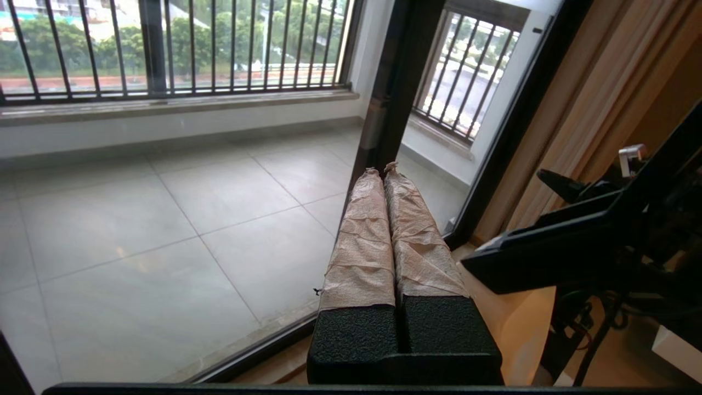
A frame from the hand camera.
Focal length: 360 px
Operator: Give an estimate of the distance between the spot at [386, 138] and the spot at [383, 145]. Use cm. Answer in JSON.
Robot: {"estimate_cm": 2.1}
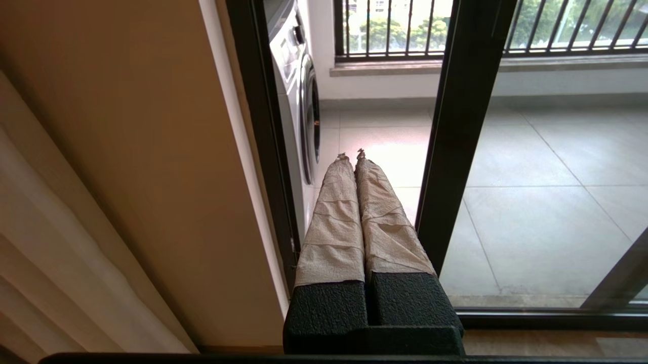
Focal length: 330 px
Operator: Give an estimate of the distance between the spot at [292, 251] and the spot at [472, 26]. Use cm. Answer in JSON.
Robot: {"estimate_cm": 51.4}
